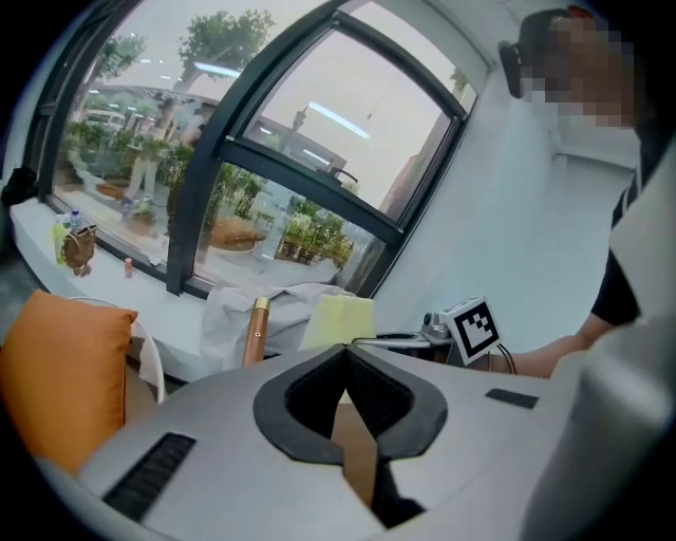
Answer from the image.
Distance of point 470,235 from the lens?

Roughly 485 mm.

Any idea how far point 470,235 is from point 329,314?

Roughly 588 mm.

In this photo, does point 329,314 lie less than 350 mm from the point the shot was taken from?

Yes.

